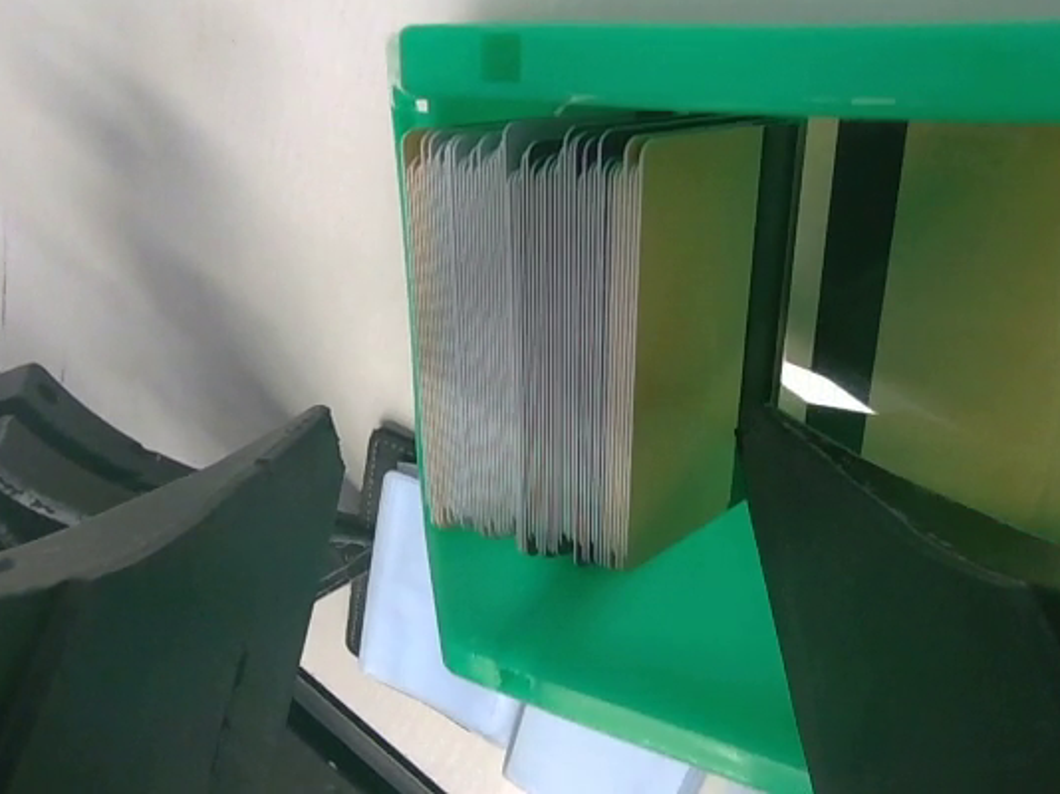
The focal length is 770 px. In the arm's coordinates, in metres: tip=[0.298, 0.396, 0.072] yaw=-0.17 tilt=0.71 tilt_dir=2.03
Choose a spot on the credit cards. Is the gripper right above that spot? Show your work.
Credit cards: at (566, 338)
Where the gripper would land: (530, 411)
Offset right in the picture ≈ 0.008 m
Offset up in the picture ≈ 0.017 m
Picture right, in the arm's axes = (cos(yaw), sin(yaw)) = (cos(-0.17), sin(-0.17)) = (0.986, -0.169)
Picture up, in the arm's axes = (-sin(yaw), cos(yaw)) = (0.169, 0.986)
Move = offset right × picture right + offset up × picture up = 0.008 × (0.986, -0.169) + 0.017 × (0.169, 0.986) = (0.011, 0.015) m
Goal = tip + move = (0.298, 0.396) + (0.011, 0.015) = (0.309, 0.411) m
Length of the move = √(0.011² + 0.015²) = 0.019 m
Lined up (within 0.02 m)? 0.019 < 0.02, so yes
